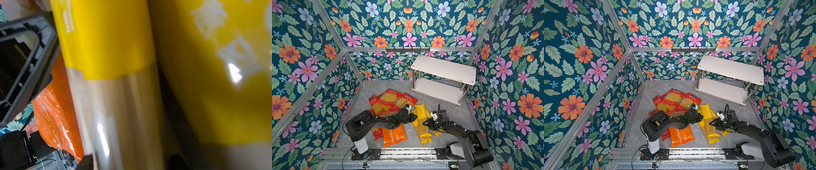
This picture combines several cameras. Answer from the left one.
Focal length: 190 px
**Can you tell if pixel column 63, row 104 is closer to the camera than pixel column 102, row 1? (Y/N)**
N.

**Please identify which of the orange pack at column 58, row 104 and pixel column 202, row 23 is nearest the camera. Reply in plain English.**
Checking the orange pack at column 58, row 104 against pixel column 202, row 23, the one with less depth is pixel column 202, row 23.

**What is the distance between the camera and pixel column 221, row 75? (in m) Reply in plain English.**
As far as I can tell, pixel column 221, row 75 is 0.068 m from the camera.

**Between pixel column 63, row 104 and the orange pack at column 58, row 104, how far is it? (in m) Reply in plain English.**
In the real scene, the orange pack at column 58, row 104 and pixel column 63, row 104 are separated by 0.006 m, point to point.

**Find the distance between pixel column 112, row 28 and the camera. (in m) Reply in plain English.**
From where the picture was taken, pixel column 112, row 28 is about 0.063 m away.

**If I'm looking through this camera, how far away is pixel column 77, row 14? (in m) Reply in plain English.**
Pixel column 77, row 14 lies at roughly 0.064 m from the camera.

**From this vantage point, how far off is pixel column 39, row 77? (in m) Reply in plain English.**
The estimated depth of pixel column 39, row 77 from the camera is 0.136 m.

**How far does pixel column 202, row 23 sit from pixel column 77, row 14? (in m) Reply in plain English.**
As the crow flies, pixel column 77, row 14 to pixel column 202, row 23 is 0.044 m.

